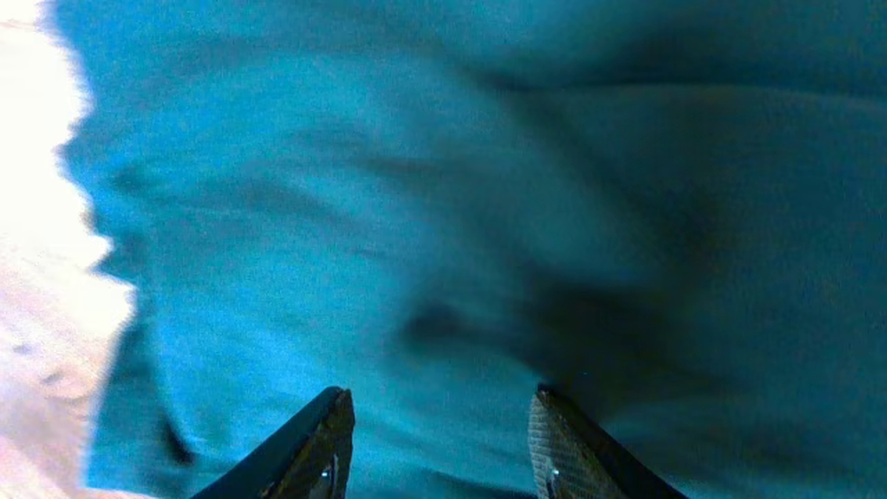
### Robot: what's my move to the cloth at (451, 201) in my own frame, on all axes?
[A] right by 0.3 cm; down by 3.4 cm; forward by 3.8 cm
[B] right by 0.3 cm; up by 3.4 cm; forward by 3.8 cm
B

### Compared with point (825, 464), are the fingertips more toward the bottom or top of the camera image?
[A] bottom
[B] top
B

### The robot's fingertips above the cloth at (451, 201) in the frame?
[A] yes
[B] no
B

